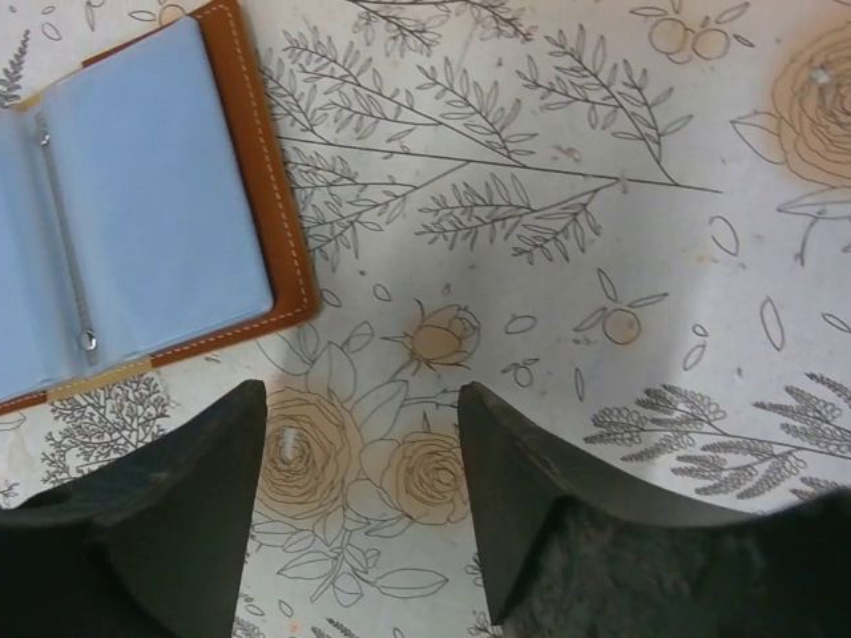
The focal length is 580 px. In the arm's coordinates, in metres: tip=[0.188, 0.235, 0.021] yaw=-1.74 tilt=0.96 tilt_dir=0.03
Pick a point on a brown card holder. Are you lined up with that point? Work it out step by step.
Brown card holder: at (278, 200)
Going straight down, the gripper lands at: (378, 392)
Offset right in the picture ~ -0.028 m
Offset up in the picture ~ 0.056 m
Picture right, in the arm's axes = (cos(yaw), sin(yaw)) = (cos(-1.74), sin(-1.74)) = (-0.168, -0.986)
Picture up, in the arm's axes = (-sin(yaw), cos(yaw)) = (0.986, -0.168)
Move = offset right * picture right + offset up * picture up = -0.028 * (-0.168, -0.986) + 0.056 * (0.986, -0.168) = (0.060, 0.018) m
Goal = tip + move = (0.188, 0.235) + (0.060, 0.018) = (0.248, 0.253) m
Length of the move = sqrt(0.060**2 + 0.018**2) = 0.063 m
Lined up (within 0.02 m)? 0.063 >= 0.02, so no
